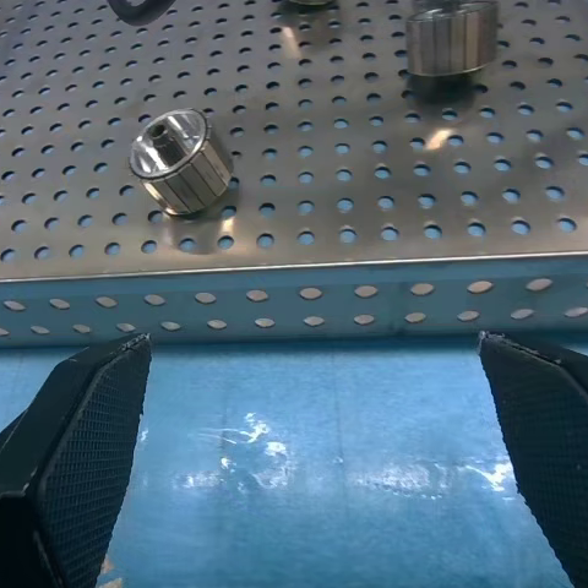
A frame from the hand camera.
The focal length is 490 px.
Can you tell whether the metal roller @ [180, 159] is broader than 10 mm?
Yes.
